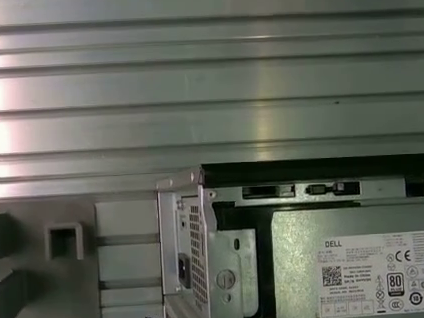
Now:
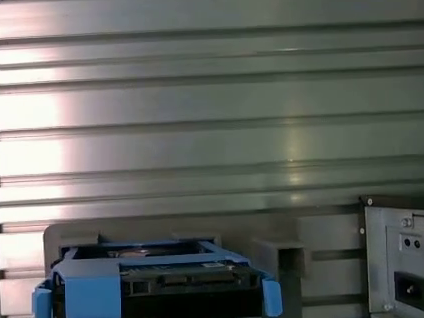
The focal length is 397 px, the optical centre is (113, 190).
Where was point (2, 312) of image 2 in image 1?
out of view
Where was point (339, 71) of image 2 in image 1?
[138, 63]
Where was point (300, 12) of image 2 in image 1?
[100, 8]
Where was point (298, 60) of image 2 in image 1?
[98, 53]
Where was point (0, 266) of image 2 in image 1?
out of view
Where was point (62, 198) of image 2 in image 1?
out of view
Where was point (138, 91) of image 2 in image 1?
out of view
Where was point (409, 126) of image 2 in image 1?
[207, 115]
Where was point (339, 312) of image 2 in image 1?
[140, 295]
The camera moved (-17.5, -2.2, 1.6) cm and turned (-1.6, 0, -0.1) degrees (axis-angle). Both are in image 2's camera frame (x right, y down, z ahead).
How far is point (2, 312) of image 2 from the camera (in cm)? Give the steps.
Match in image 1: out of view, so can't triangulate
Estimated depth ~ 34.0 cm
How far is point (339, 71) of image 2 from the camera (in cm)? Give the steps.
Match in image 1: (138, 63)
Lens distortion: small
Without the rotation = (138, 63) rotated by (1.6, 0, 0.1) degrees = (138, 51)
Shift in x = 138 - 339 = -201 px
Pixels from centre = 138 - 113 = 25 px
Depth = (focal length * move right - pixels from centre * move ahead) / shift = (397 * (-17.5) - 25 * 1.6) / (-201) = (-6947.5 - 40) / (-201) = -6987.5 / (-201) = 34.8 cm
